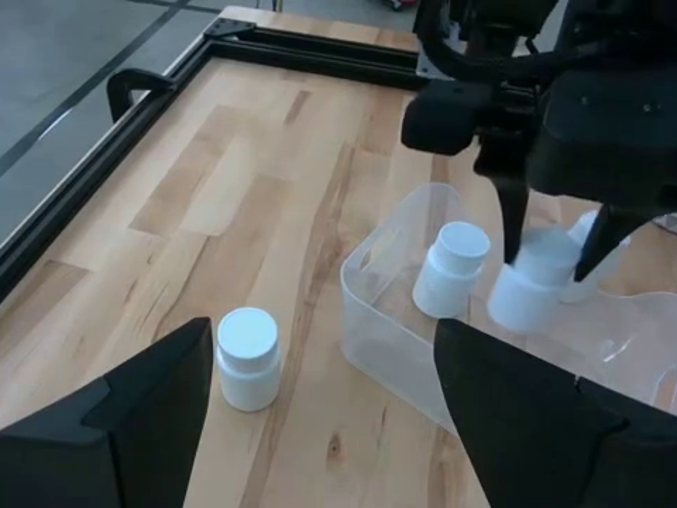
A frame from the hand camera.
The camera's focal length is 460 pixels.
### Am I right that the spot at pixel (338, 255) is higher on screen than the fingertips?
yes

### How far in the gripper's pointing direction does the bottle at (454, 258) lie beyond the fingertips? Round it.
21 centimeters

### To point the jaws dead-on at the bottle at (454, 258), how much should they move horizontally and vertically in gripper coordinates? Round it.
11 centimeters right; 6 centimeters down

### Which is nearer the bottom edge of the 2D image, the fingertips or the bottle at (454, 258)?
the fingertips

